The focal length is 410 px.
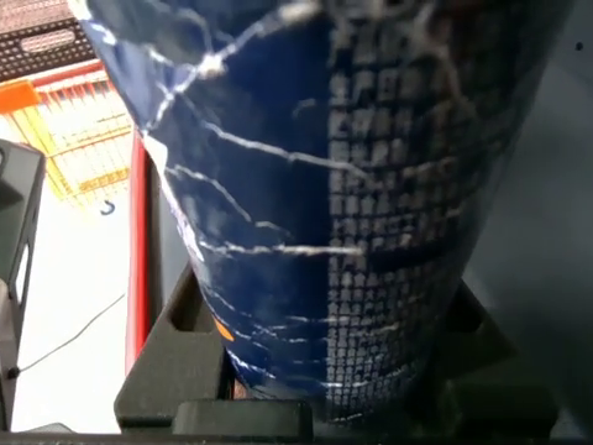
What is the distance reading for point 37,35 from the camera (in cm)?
57.3

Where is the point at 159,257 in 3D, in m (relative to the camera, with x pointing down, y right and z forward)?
(0.017, -0.065, 0.189)

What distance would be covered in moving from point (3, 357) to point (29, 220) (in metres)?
0.140

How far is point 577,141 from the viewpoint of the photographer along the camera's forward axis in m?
0.249

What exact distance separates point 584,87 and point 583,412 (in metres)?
0.230

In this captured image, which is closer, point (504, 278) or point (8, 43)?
point (504, 278)

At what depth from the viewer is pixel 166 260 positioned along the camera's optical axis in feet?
0.615

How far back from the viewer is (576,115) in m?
0.265

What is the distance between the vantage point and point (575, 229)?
20.2cm

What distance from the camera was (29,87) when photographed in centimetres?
61.5

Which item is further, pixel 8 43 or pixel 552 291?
pixel 8 43

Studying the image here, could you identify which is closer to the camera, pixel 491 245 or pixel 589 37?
pixel 491 245

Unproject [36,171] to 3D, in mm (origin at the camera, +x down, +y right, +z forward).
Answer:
(-58, -296, 444)

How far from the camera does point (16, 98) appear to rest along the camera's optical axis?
0.618 m

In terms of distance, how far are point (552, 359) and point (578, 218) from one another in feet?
0.274

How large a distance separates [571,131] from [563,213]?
7.7 cm

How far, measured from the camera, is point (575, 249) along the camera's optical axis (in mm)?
194

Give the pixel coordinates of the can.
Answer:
[358,210]
